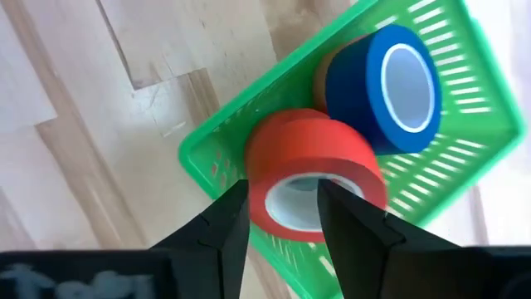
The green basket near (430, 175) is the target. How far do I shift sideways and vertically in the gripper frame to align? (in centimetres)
Go 10.3 centimetres right and 2.6 centimetres down.
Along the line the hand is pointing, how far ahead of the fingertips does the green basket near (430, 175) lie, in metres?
About 0.071 metres, forward only.
